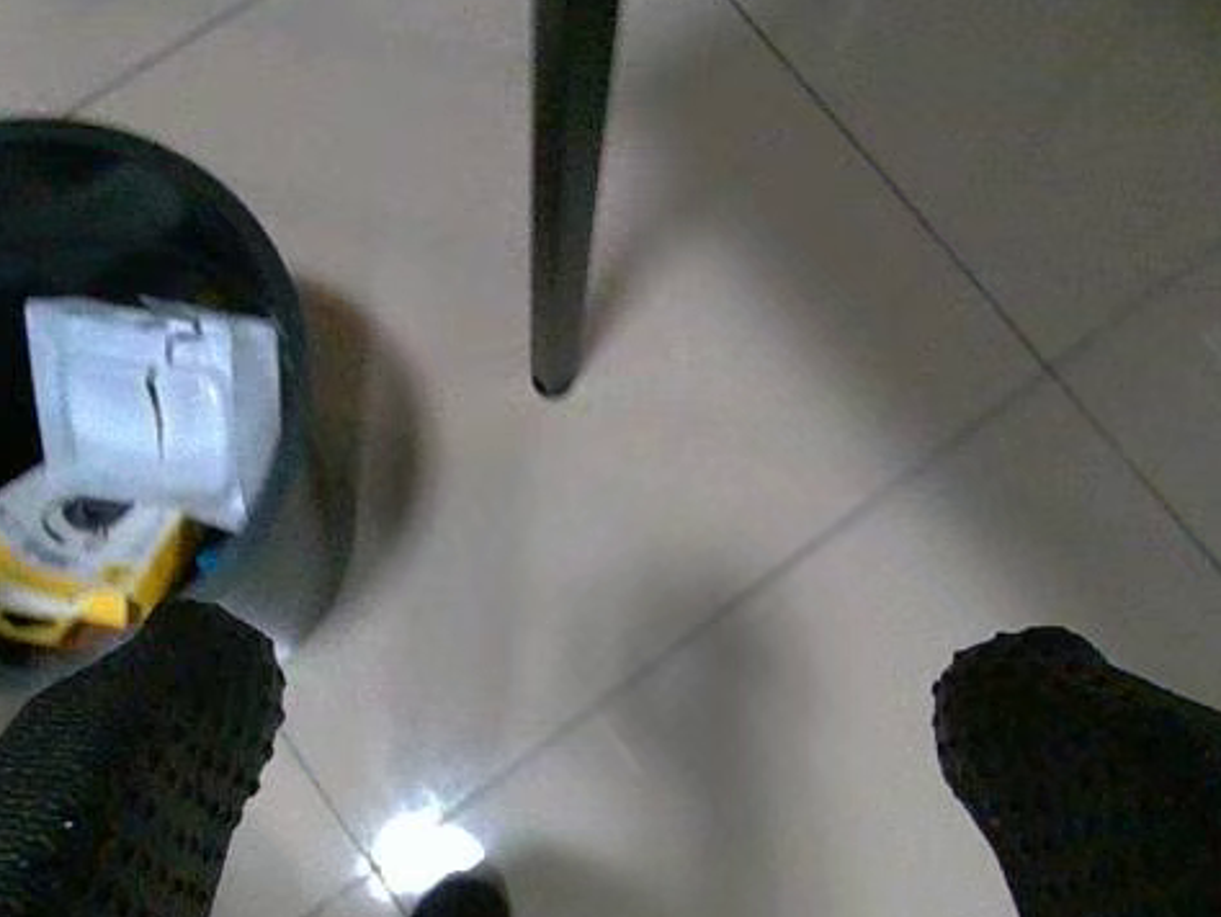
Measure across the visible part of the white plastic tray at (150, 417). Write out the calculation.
Physical size: about 10.2 cm
Opposite edges: (148, 503), (155, 302)
Apparent size = sqrt((155 - 148)^2 + (503 - 302)^2) = 201 px
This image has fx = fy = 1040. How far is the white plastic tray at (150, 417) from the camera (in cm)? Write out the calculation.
Depth = focal length * physical size / apparent size = 1040 * 10.2 / 201 = 52.8 cm
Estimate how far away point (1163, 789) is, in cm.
7.2
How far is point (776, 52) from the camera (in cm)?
70.6
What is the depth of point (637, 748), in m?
0.636
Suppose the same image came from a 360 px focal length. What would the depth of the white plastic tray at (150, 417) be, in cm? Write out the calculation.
Depth = focal length * physical size / apparent size = 360 * 10.2 / 201 = 18.3 cm
